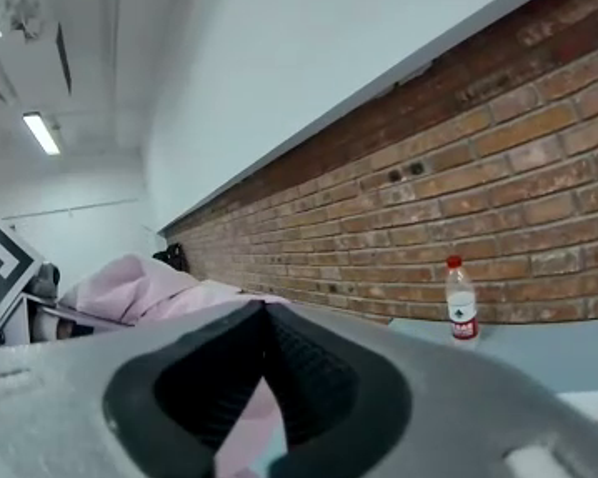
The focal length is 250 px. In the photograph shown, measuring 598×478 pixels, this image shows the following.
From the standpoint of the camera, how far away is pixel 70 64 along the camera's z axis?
5.023 feet

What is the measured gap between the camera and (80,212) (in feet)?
11.036

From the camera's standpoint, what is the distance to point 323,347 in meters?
0.082

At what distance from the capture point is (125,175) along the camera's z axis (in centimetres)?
374.8

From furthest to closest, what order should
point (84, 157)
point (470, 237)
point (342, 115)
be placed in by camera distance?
point (84, 157) → point (342, 115) → point (470, 237)

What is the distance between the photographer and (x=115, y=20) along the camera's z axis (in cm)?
130.4

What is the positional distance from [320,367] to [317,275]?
1.029 meters

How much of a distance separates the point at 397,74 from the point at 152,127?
10.142 feet

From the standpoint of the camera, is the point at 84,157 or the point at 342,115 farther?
the point at 84,157

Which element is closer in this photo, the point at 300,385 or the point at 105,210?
the point at 300,385

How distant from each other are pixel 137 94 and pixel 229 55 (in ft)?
8.157

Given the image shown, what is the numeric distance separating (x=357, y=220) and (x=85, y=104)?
3613mm

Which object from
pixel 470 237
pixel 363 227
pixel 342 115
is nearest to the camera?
pixel 470 237

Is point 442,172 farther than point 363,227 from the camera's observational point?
No

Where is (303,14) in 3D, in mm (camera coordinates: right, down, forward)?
(39, -665, 573)

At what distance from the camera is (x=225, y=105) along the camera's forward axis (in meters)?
1.070

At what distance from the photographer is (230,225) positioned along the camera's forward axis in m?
1.665

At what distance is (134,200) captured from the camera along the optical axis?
383.2 cm

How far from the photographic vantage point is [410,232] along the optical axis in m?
0.723

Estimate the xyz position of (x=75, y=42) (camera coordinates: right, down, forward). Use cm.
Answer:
(-207.4, -173.7, 132.1)

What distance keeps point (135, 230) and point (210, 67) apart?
3.722 m

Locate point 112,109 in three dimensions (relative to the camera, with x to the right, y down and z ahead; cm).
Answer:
(-254.7, -168.0, 255.6)

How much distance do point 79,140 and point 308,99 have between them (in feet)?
14.824
